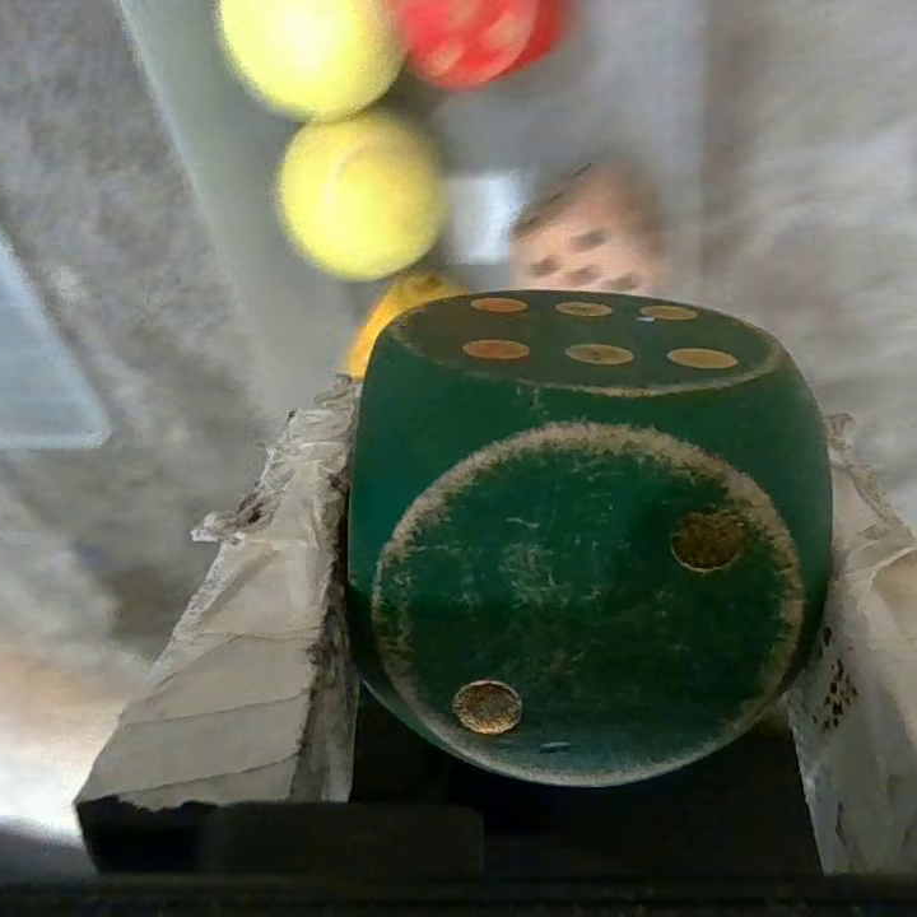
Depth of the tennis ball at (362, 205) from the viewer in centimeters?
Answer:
around 30.9 cm
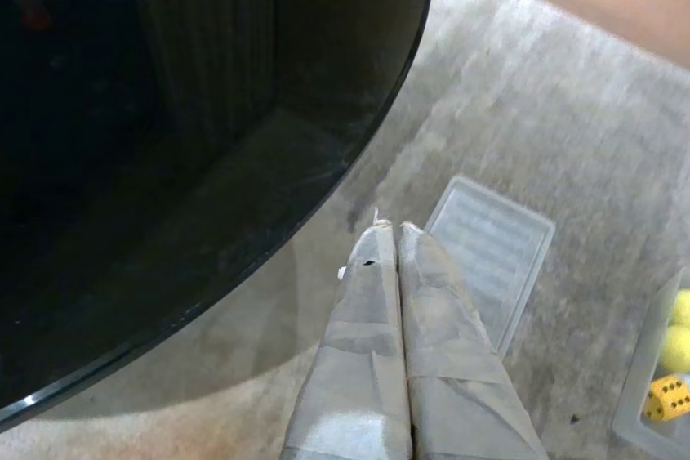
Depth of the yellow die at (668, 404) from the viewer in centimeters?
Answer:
around 69.6 cm
